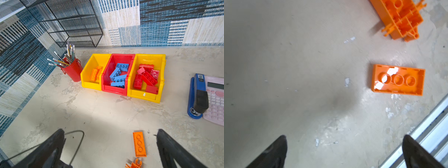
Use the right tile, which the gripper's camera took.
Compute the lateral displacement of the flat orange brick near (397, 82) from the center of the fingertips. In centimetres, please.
Right 6.9 centimetres.
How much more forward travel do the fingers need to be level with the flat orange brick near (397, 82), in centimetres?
7.3 centimetres.
